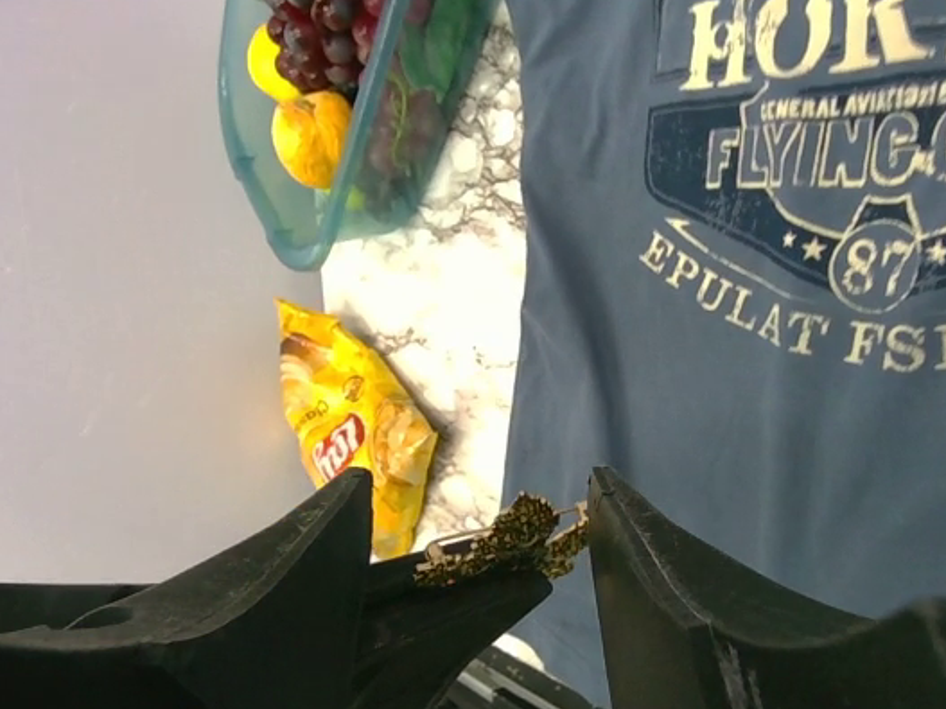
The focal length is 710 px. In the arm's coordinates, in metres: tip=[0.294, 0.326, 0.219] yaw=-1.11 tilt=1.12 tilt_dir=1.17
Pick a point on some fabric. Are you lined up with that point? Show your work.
Fabric: pixel (799, 166)
Where the gripper would land if it went straight down: (910, 405)
Offset right in the picture: about -0.045 m
Offset up in the picture: about 0.095 m
Picture right, in the arm's axes = (cos(yaw), sin(yaw)) = (cos(-1.11), sin(-1.11)) = (0.445, -0.896)
Picture up, in the arm's axes = (-sin(yaw), cos(yaw)) = (0.896, 0.445)
Move = offset right * picture right + offset up * picture up = -0.045 * (0.445, -0.896) + 0.095 * (0.896, 0.445) = (0.065, 0.083) m
Goal = tip + move = (0.294, 0.326) + (0.065, 0.083) = (0.359, 0.409) m
Distance to move = sqrt(0.065^2 + 0.083^2) = 0.105 m
Lined up (within 0.02 m)? 0.105 >= 0.02, so no
